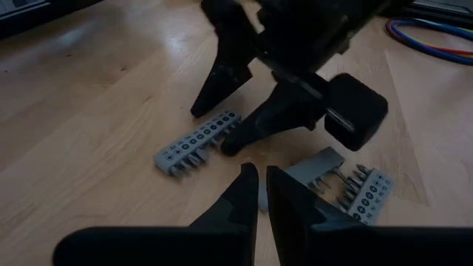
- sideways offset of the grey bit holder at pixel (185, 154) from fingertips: 0.05 metres left
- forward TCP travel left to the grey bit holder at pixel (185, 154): 0.07 metres
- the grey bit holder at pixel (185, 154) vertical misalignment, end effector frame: 0.02 metres down
